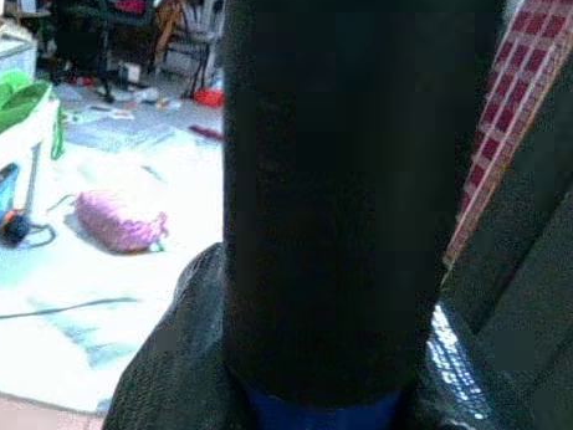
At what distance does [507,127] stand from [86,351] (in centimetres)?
98.3

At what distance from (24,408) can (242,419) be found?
1096 mm

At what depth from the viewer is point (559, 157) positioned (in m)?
0.835

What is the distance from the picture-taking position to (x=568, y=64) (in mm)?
780

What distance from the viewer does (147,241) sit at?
5.023 feet

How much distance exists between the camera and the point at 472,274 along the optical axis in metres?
0.933

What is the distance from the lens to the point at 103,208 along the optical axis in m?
1.482

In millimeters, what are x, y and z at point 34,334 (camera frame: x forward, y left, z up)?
(1127, 581, -276)

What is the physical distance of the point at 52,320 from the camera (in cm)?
118.7

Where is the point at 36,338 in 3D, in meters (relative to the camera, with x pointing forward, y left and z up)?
(1.122, 0.573, -0.284)

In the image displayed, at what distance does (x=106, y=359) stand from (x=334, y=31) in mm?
1208

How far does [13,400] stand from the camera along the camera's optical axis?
3.167ft

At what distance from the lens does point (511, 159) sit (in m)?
0.841

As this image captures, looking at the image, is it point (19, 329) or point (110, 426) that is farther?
point (19, 329)

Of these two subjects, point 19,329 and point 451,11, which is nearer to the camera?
point 451,11

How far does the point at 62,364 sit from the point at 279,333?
3.866ft

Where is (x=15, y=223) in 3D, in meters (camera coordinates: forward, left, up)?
(1.388, 0.767, -0.023)

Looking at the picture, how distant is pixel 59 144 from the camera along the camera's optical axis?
145.0 centimetres

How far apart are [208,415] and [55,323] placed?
1.272 m

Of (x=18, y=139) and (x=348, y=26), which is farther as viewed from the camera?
(x=18, y=139)

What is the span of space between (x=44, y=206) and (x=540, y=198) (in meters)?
1.309
